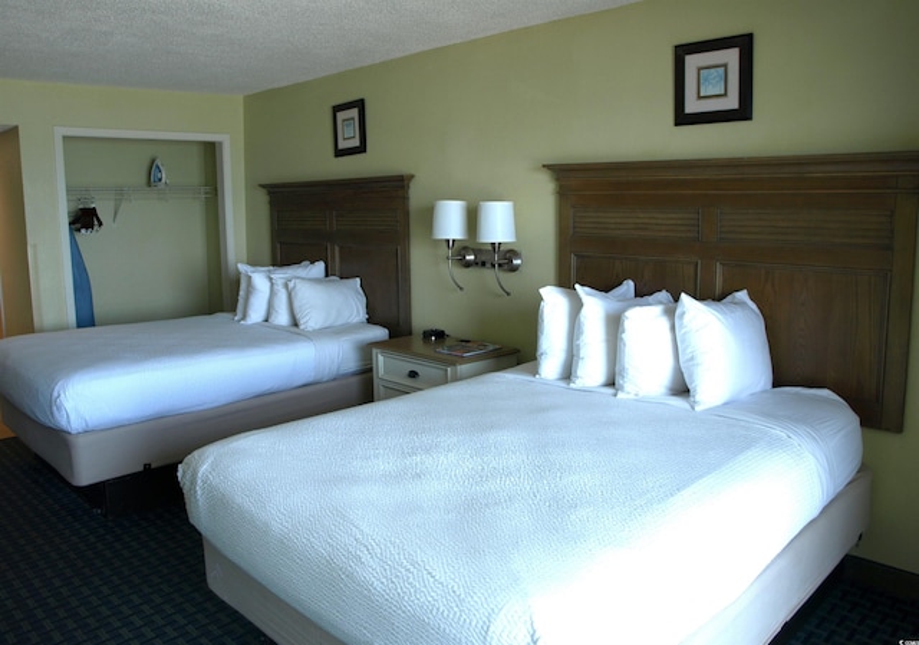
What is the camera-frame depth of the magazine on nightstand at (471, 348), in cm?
365.0
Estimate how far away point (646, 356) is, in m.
2.674
